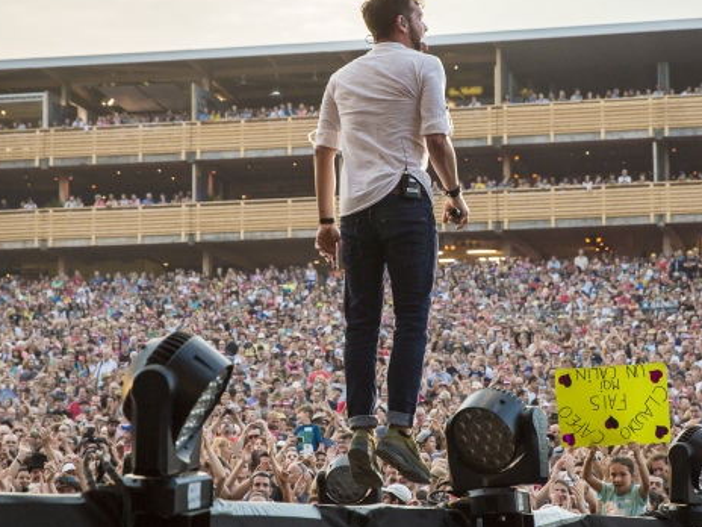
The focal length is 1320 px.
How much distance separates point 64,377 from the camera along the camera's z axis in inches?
871

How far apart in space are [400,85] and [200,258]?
37.4 m

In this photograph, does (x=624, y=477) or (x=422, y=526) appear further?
(x=624, y=477)

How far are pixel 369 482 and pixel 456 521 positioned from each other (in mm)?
624

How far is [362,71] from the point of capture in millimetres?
4174

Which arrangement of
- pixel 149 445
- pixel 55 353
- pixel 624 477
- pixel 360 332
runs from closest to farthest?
1. pixel 149 445
2. pixel 360 332
3. pixel 624 477
4. pixel 55 353

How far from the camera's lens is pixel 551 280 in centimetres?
2877

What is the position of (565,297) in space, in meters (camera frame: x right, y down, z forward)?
(4.42, 0.70, 27.20)

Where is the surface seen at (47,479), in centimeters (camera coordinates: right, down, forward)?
(-219, 156, 966)

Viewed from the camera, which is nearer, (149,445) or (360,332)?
(149,445)

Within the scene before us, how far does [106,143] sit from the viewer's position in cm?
3985

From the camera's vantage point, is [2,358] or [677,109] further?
[677,109]

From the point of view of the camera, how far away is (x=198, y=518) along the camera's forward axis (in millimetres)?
2421

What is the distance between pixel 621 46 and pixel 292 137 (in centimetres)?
963

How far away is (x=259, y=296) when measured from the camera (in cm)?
3057

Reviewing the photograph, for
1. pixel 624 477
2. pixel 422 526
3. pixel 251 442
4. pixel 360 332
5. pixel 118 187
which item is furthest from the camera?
pixel 118 187

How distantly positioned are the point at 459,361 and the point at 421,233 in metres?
17.2

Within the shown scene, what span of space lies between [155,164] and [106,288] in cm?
762

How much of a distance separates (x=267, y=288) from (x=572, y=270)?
7.15m

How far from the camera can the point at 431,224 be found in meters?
4.07

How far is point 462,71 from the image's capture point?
39.8 metres

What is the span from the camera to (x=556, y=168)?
1570 inches

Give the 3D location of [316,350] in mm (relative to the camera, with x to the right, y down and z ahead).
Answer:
(-587, 1502, 22929)
